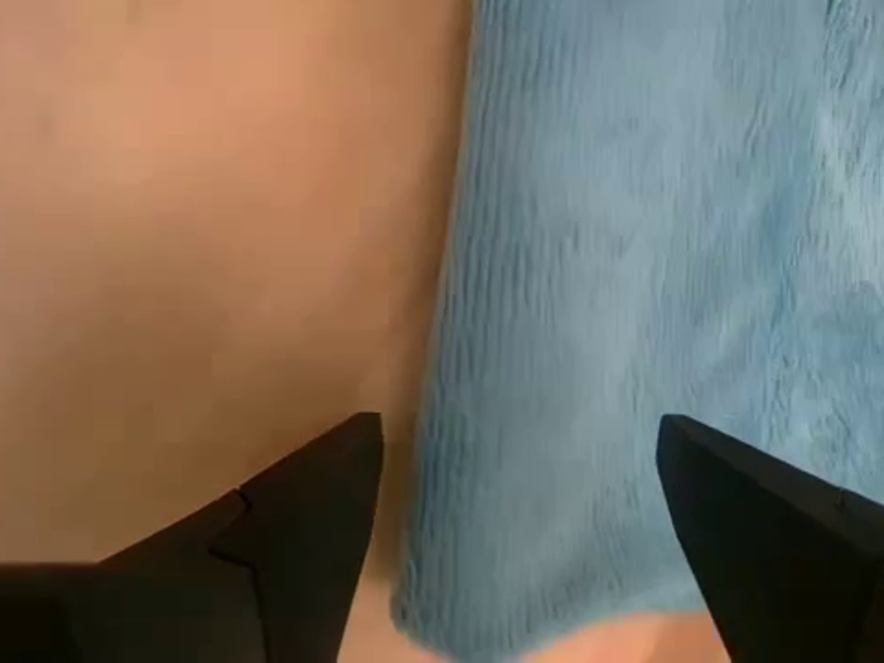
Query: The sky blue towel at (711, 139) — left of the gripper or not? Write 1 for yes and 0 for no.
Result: 0
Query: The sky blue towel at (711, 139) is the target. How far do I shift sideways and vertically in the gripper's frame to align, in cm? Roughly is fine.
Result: right by 5 cm and up by 5 cm
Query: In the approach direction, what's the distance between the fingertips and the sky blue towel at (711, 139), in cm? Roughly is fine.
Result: 6 cm
